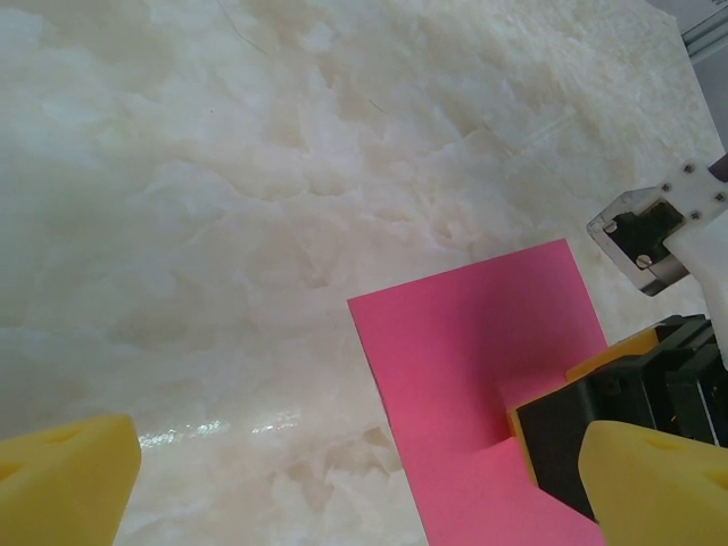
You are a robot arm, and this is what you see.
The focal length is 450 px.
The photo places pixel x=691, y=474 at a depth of three inches.
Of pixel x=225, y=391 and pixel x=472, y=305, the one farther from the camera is pixel x=472, y=305.
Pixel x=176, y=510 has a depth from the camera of six inches.
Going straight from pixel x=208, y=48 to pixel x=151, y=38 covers one inch.
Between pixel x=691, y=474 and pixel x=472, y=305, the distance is seven inches.
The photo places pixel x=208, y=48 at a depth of eight inches.
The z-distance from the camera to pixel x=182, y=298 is seven inches.
